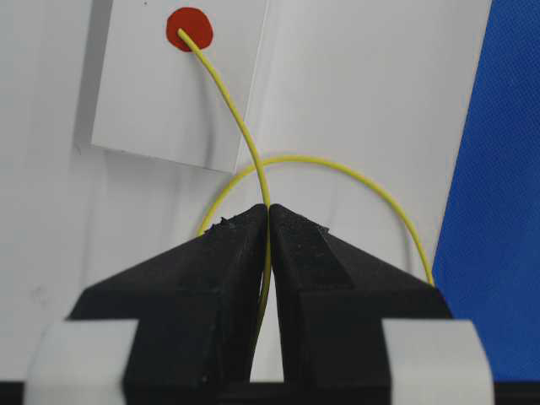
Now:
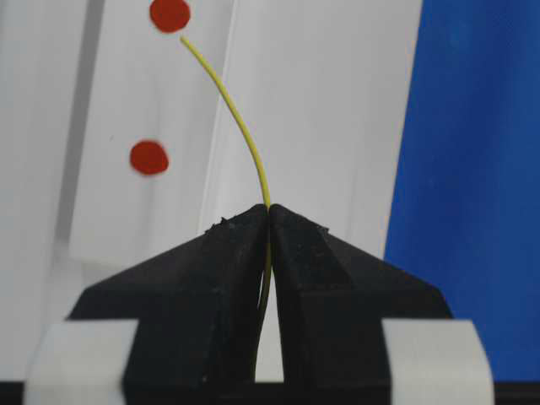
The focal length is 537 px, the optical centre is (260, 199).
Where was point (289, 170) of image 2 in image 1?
[351, 59]
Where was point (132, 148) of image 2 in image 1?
[170, 16]
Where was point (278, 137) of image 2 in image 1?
[339, 17]
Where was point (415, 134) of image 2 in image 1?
[498, 23]
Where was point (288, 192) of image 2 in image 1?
[347, 85]
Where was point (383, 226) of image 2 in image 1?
[455, 130]
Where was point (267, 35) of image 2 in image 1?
out of view
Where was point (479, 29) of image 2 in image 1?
out of view
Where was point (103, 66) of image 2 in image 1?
out of view
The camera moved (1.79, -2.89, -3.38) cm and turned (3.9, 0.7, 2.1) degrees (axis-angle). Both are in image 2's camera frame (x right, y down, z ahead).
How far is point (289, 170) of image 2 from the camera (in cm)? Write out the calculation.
Match in image 1: (351, 59)
Lens distortion: small
With the camera's turn undone = (351, 59) rotated by (-3.9, -0.7, -2.1) degrees = (338, 95)
Shift in y = 95 − 170 = -75 px
Pixels from centre = 95 − 199 = -104 px
Depth = (focal length × move down − pixels from centre × move ahead) ÷ shift = (537 × (-2.89) − (-104) × (-3.38)) ÷ (-75) = (-1551.93 − 351.52) ÷ (-75) = -1903.45 ÷ (-75) = 25.4 cm
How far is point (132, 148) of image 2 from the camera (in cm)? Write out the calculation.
Match in image 1: (170, 16)
Lens distortion: small
With the camera's turn undone = (170, 16) rotated by (-3.9, -0.7, -2.1) degrees = (159, 59)
Shift in y = 59 − 148 = -89 px
Pixels from centre = 59 − 199 = -140 px
Depth = (focal length × move down − pixels from centre × move ahead) ÷ shift = (537 × (-2.89) − (-140) × (-3.38)) ÷ (-89) = (-1551.93 − 473.2) ÷ (-89) = -2025.13 ÷ (-89) = 22.8 cm
